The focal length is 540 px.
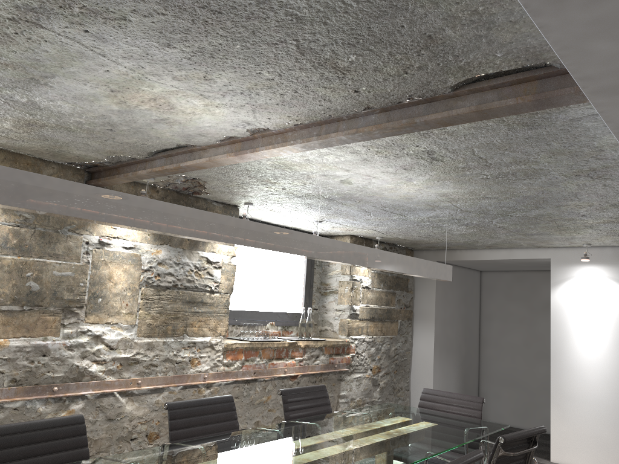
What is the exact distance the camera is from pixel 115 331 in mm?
3463

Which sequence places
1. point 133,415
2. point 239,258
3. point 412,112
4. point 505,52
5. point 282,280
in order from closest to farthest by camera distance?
point 505,52
point 412,112
point 133,415
point 239,258
point 282,280

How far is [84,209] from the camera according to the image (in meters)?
1.73

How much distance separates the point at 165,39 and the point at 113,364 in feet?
8.12

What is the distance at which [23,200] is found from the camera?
5.21 ft

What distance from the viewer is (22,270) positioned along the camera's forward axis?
3.03 meters

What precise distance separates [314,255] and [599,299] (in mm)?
3890

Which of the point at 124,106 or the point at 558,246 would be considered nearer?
the point at 124,106

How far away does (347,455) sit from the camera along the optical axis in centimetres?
252

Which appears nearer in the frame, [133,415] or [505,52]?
[505,52]

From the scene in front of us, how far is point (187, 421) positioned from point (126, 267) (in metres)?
1.16

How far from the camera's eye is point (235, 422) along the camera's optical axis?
3.14 m

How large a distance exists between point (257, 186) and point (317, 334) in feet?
8.32

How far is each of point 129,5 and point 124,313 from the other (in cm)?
250

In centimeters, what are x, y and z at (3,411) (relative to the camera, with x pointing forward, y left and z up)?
(293, 167, -98)

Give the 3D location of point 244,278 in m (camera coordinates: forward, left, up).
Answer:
(4.90, 0.59, -0.43)

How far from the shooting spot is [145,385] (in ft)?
11.7

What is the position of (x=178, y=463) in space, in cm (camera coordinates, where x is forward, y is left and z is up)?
(224, 55, -97)

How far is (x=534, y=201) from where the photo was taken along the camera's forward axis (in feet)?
11.4

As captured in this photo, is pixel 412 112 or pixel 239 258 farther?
pixel 239 258

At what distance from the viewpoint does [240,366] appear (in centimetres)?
427

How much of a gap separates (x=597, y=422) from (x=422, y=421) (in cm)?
273

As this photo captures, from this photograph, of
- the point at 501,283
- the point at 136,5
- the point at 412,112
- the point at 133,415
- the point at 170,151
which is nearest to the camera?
the point at 136,5
